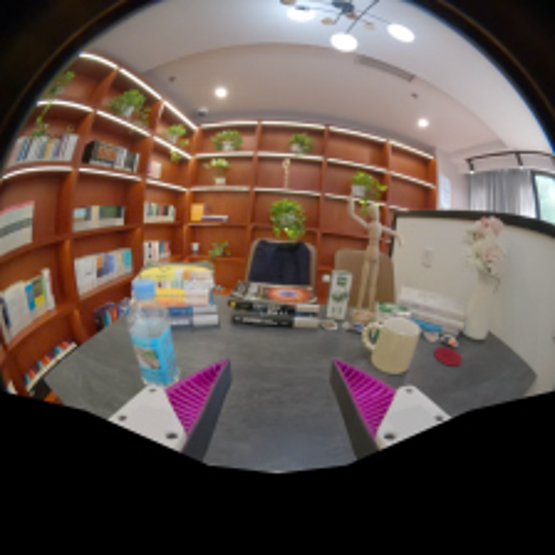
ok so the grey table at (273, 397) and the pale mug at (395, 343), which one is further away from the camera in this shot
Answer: pale mug
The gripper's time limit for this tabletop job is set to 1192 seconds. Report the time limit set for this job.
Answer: The time limit for this job is 1192 seconds.
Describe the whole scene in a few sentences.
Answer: A dark grey table holds a plastic bottle, a pale mug, stacks of books, a wooden mannequin figure and a white vase of pale flowers. Behind it, reddish-brown shelves hold books and green plants along the walls. Two gripper jaws with magenta ribbed inner faces reach in from the bottom of the view.
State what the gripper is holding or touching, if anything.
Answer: Nothing; its jaws are empty.
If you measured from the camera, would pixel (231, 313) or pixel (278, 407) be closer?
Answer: pixel (278, 407)
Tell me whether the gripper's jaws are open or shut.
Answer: Open.
